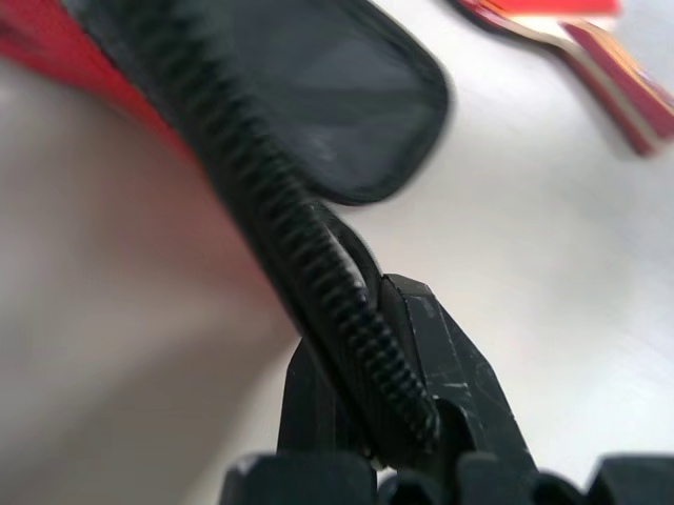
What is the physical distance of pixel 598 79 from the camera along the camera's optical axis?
244 millimetres

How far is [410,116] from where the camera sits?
17.8 centimetres

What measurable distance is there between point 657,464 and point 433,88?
6.60 inches

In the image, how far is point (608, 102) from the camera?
0.246m

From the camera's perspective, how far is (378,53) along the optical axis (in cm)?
18.8

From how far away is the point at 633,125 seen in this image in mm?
242

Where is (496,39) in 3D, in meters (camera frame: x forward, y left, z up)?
(0.242, -0.094, 0.127)

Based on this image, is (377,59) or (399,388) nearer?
(399,388)

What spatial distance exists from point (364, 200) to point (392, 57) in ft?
0.265

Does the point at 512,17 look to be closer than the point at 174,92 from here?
No

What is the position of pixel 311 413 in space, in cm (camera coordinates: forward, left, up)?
(6.3, 0.4, -2.4)

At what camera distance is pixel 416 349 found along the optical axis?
0.213ft

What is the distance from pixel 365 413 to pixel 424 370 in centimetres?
1.1

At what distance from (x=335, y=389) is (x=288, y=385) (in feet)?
0.034

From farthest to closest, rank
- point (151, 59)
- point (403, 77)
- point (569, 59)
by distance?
point (569, 59) → point (403, 77) → point (151, 59)

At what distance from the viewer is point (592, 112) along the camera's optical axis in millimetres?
243

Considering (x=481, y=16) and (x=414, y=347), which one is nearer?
(x=414, y=347)

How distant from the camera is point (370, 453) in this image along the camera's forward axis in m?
0.062

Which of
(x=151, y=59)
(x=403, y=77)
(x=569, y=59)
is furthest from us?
(x=569, y=59)

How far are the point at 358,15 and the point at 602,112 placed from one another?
0.161 metres

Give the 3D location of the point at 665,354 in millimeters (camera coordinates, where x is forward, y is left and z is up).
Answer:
(184, -148, -45)

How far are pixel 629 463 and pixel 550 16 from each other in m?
0.276

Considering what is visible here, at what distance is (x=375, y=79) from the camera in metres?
0.181
